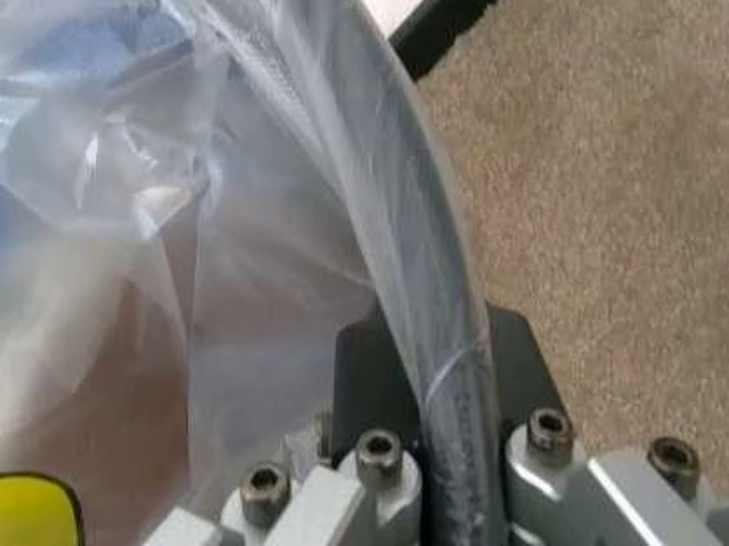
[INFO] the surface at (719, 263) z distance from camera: 0.355 meters
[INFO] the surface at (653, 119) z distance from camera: 0.401 meters
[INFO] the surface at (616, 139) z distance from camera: 0.411 meters
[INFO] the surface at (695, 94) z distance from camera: 0.390 meters
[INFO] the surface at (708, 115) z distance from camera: 0.382 meters
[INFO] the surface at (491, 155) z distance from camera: 0.459 meters
